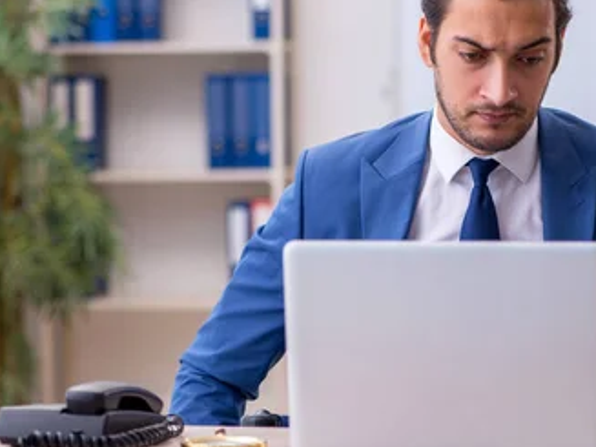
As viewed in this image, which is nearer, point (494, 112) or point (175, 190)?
point (494, 112)

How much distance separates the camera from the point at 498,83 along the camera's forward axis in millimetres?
2574

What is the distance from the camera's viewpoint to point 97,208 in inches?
228

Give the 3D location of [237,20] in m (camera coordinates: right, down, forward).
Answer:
(-0.22, -0.72, 6.23)

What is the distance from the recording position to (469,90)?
2625 millimetres

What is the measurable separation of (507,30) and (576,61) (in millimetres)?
3434

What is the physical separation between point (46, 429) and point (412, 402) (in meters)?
0.54

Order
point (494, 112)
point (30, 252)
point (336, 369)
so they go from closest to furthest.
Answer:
point (336, 369), point (494, 112), point (30, 252)

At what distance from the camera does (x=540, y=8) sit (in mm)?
2609

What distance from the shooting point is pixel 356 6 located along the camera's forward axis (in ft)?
20.2

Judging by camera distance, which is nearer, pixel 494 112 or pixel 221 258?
pixel 494 112

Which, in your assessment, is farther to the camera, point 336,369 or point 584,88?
point 584,88

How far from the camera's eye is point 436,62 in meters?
2.69

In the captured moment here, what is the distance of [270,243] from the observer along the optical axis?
2826 millimetres

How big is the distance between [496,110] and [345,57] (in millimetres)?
3594

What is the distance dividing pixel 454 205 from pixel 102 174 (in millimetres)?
3474

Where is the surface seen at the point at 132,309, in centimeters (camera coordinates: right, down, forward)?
(-59, 30, 621)

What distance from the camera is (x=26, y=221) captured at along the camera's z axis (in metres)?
5.84

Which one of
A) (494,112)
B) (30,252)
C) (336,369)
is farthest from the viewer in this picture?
(30,252)

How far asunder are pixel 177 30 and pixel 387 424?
435 centimetres

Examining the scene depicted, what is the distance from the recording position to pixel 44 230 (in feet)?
19.2

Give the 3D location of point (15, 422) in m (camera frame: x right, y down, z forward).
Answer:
(-0.37, 0.26, 2.32)

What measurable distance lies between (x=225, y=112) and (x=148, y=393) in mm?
3679
